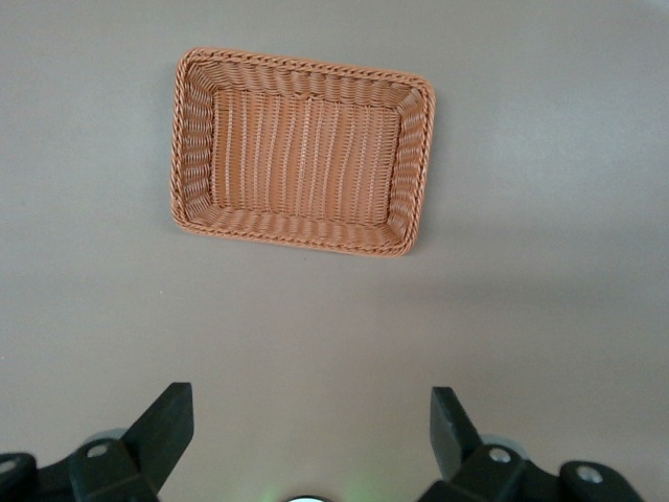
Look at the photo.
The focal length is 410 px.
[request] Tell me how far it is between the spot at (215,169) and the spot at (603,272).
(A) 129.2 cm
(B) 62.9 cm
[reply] (B)
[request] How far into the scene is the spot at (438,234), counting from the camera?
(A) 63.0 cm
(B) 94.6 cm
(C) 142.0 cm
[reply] (A)
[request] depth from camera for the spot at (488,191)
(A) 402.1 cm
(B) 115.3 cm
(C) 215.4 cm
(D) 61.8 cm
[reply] (D)
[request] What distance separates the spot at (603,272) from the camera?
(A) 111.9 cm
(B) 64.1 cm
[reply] (B)
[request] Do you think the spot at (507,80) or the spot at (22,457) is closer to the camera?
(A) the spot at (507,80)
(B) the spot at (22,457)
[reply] (B)
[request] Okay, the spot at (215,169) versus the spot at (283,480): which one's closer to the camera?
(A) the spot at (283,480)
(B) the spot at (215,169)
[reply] (B)
